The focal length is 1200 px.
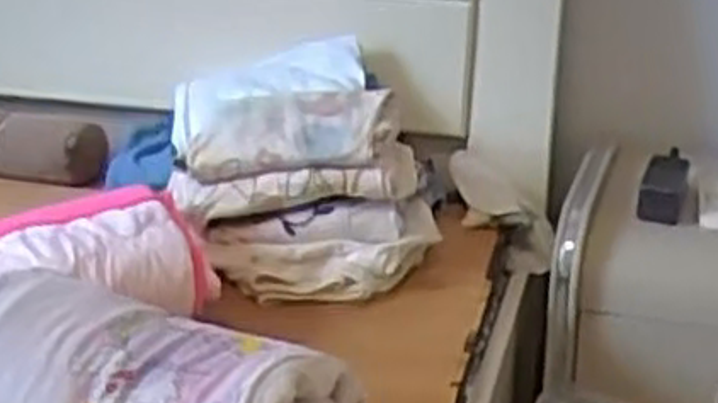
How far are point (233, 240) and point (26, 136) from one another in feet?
1.560

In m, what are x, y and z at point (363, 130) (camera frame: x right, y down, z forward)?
(0.006, -0.086, 1.444)

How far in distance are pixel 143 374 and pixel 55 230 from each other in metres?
0.325

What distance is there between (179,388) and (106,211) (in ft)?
1.310

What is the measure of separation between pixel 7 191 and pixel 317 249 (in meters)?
0.543

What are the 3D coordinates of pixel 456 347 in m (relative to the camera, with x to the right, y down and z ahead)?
(0.108, 0.160, 1.321)

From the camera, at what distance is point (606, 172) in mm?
1610

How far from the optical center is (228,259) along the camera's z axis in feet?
4.739

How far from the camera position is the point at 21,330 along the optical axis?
41.21 inches

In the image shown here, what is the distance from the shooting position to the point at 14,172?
1.766 m

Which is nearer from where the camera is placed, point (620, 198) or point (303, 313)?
point (303, 313)

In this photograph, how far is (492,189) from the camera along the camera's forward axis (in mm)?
1725

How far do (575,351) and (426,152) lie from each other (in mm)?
400

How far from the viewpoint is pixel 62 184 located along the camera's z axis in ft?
5.759

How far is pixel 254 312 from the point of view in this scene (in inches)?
56.19

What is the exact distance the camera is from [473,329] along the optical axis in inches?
53.11

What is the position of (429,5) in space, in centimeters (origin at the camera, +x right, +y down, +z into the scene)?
(11.0, -30.4, 185.5)

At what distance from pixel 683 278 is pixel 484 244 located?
26.2 centimetres

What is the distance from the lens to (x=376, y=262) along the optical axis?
1431 mm
